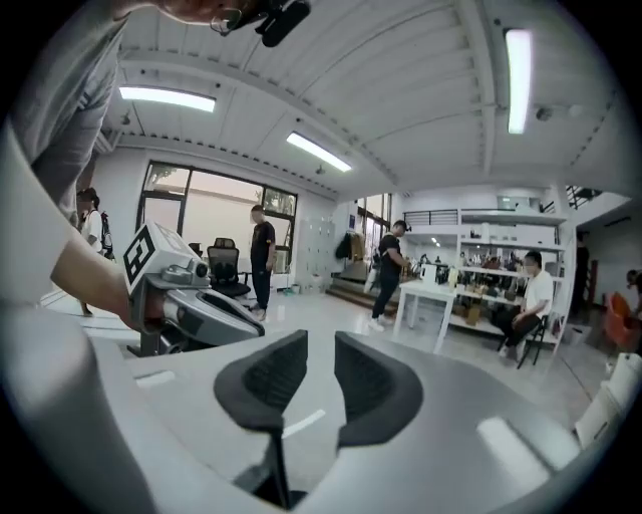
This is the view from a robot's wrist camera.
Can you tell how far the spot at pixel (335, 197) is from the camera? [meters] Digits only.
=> 4.541
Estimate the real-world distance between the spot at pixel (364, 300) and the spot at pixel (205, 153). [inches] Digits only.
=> 174.6
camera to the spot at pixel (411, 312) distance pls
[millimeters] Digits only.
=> 2128
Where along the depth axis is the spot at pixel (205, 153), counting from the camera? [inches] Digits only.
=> 84.0
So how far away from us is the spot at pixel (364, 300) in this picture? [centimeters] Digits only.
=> 312.9
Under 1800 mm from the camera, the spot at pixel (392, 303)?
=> Nope
